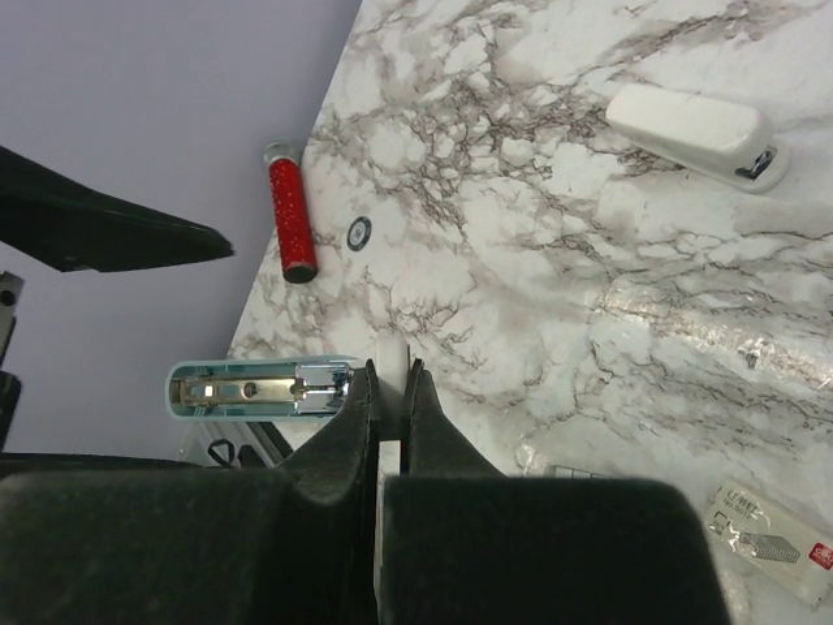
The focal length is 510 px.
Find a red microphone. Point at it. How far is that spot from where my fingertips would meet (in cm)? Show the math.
Where the fingertips would meet: at (399, 382), depth ≈ 14.9 cm
Red microphone: at (281, 156), depth ≈ 68.2 cm
Forward = object depth - fingertip depth = 68.2 - 14.9 = 53.3 cm
Right of the fingertips ≈ -17.9 cm
Down from the fingertips ≈ -23.1 cm
Total distance = √(forward² + right² + down²) = √(53.3² + (-17.9)² + (-23.1)²) = 60.8 cm
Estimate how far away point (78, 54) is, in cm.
56.4
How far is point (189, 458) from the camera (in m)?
0.761
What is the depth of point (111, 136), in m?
0.606
